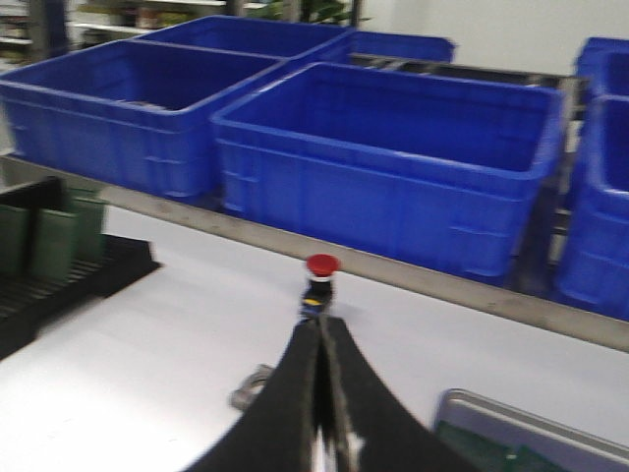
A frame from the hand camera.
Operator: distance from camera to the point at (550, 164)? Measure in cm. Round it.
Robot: roughly 54 cm
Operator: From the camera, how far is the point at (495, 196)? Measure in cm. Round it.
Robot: roughly 53 cm
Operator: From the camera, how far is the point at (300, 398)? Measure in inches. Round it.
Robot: roughly 3 in
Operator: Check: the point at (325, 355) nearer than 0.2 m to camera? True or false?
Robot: true
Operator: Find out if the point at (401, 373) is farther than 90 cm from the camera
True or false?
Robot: false
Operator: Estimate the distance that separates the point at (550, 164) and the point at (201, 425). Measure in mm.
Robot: roughly 451 mm
